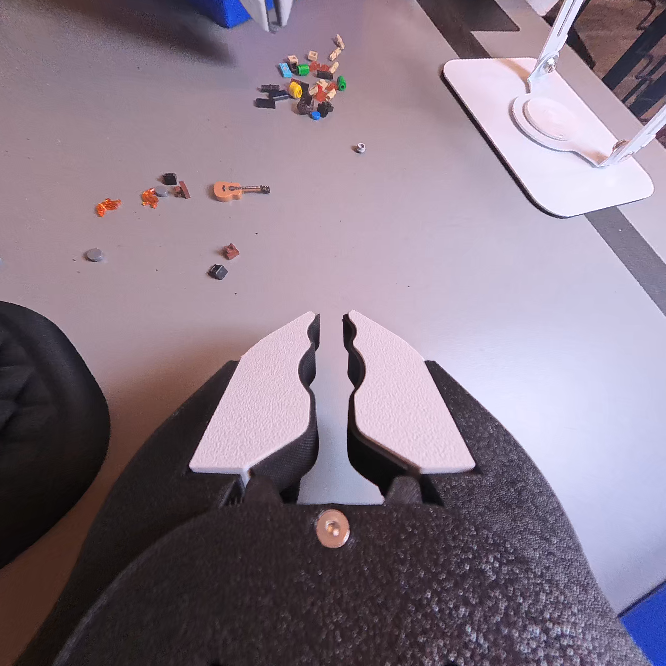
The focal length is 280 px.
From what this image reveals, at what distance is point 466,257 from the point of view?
223mm

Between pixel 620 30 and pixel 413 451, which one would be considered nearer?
pixel 413 451

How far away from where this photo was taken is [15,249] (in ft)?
0.55

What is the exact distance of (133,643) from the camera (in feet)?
0.12

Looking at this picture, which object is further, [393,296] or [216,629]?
[393,296]

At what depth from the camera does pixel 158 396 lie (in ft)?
0.50

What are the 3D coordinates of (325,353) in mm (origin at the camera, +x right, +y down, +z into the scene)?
(-5, 13, 176)

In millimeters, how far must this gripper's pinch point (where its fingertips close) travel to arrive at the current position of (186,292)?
98

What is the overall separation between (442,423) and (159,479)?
68 mm

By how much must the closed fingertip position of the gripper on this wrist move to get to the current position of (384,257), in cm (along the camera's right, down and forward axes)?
(3.9, -4.9, 6.6)

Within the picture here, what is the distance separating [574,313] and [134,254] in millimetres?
323

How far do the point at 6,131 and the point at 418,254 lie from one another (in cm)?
30.4

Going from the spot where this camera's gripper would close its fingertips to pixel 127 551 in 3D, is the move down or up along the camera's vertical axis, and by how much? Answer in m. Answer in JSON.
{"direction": "down", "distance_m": 0.047}

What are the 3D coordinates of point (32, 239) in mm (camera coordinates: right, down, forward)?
(-183, -57, 170)

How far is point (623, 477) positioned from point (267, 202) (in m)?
0.30

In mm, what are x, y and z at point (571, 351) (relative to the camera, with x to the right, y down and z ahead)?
(177, 14, 208)

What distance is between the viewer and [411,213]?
0.755 feet

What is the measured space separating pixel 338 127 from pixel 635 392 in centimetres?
31.8

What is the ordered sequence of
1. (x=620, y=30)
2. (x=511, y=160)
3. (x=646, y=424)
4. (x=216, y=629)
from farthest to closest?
(x=620, y=30), (x=511, y=160), (x=646, y=424), (x=216, y=629)

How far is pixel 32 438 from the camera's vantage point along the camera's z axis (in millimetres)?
122

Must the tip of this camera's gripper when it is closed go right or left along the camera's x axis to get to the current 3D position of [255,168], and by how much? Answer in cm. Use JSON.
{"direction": "left", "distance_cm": 6.1}

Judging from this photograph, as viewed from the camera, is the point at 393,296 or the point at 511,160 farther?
the point at 511,160

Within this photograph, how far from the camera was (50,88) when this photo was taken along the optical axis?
0.700ft

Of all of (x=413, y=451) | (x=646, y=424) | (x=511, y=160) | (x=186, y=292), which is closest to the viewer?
(x=413, y=451)

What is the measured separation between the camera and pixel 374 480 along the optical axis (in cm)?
7.4

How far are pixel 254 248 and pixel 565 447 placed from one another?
9.62 inches

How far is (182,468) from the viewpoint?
0.207ft
